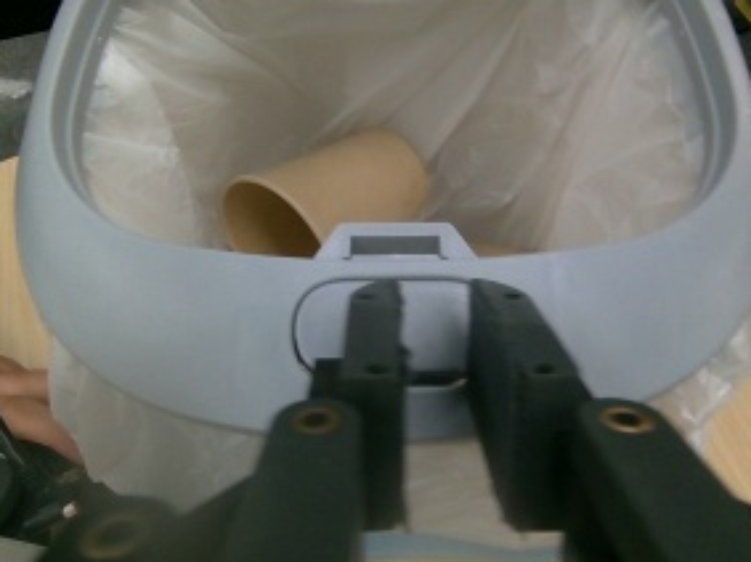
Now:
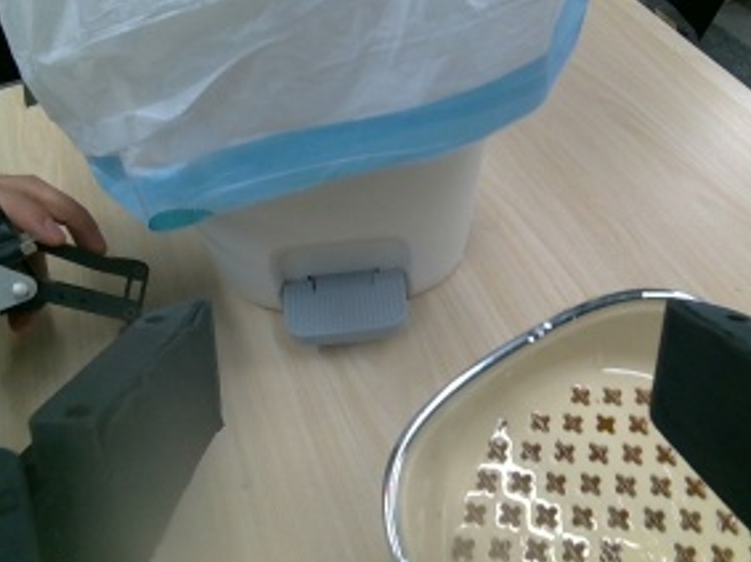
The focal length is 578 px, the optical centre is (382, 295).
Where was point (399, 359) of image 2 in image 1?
[439, 560]
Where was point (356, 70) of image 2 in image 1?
[453, 519]
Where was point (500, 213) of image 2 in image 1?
hidden
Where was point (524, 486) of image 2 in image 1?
out of view
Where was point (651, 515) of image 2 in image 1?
out of view
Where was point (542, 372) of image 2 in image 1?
out of view
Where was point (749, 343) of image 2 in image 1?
on the gripper
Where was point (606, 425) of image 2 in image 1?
out of view
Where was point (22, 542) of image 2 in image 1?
on the gripper
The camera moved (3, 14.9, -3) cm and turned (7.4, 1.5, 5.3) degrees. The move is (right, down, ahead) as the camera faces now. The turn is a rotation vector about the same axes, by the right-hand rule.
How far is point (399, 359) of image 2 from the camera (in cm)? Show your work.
Match in image 1: (439, 560)
Lens distortion: small
Without the rotation = (439, 560) rotated by (-7.4, -1.5, -5.3) degrees = (457, 649)
Parallax in y = 649 - 359 = 290 px
Pixels from centre = 649 - 295 = 354 px
Depth = (focal length * move down - pixels from centre * move ahead) / parallax = (578 * 14.9 - 354 * (-3)) / 290 = (8612.2 - (-1062)) / 290 = 9674.2 / 290 = 33.4 cm
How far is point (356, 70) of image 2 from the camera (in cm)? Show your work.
Match in image 1: (453, 519)
Lens distortion: small
Without the rotation = (453, 519) rotated by (-7.4, -1.5, -5.3) degrees = (467, 601)
Parallax in y = 601 - 70 = 531 px
Pixels from centre = 601 - 295 = 306 px
Depth = (focal length * move down - pixels from centre * move ahead) / parallax = (578 * 14.9 - 306 * (-3)) / 531 = (8612.2 - (-918)) / 531 = 9530.2 / 531 = 17.9 cm
